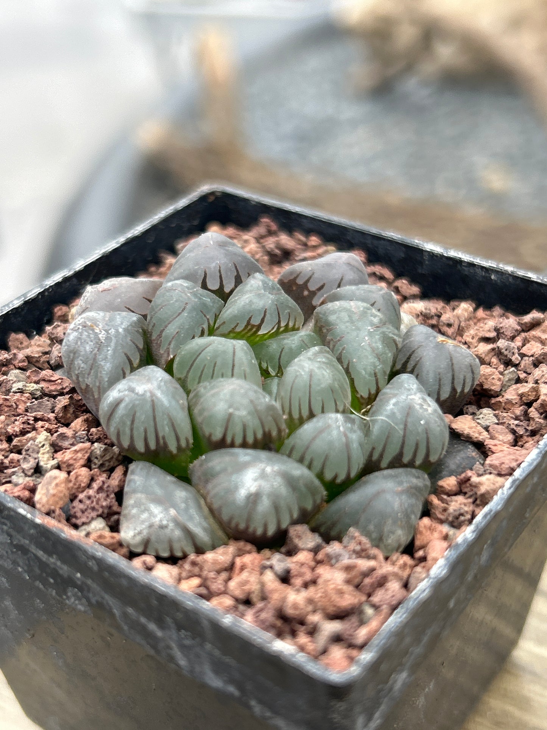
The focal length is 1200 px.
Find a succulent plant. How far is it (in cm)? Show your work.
Location: (263, 400)
Opposite edges: (65, 365), (447, 429)
Size in the image = √((447 - 65)² + (429 - 365)²) = 387 px
Physical size ≈ 4.8 cm
Depth = focal length × physical size / size in the image = 1200 × 4.8 / 387 = 14.9 cm
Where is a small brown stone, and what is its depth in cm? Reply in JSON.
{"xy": [335, 598], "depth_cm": 13.2}
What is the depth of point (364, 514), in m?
0.143
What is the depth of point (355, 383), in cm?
15.7
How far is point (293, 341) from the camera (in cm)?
16.0
